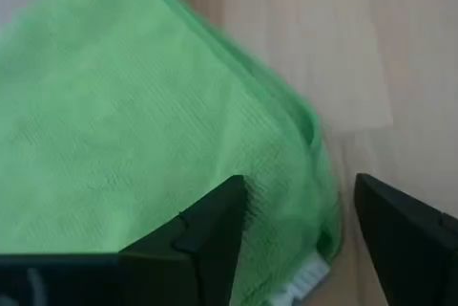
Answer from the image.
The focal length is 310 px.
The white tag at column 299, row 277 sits 2.9 centimeters from the gripper's fingertips.
